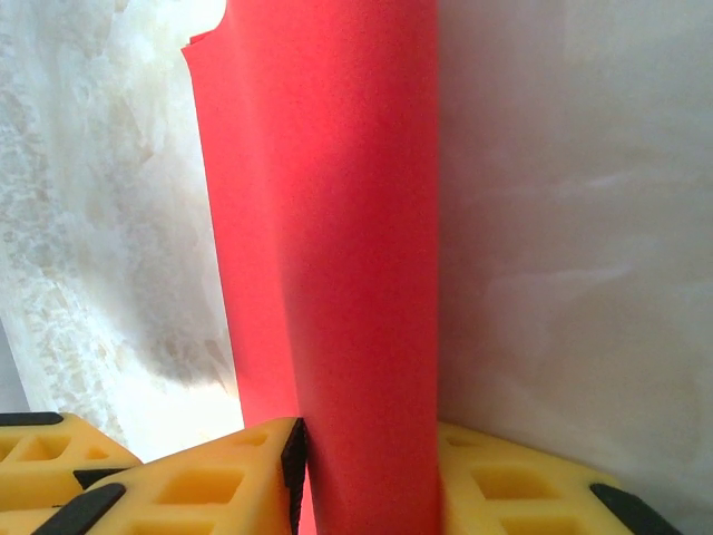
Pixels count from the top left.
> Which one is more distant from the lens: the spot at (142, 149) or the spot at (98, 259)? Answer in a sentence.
The spot at (98, 259) lies farther out.
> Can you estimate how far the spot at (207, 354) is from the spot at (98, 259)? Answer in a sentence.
That's roughly 9.7 centimetres.
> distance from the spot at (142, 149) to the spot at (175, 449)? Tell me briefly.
Just about 13.5 centimetres.
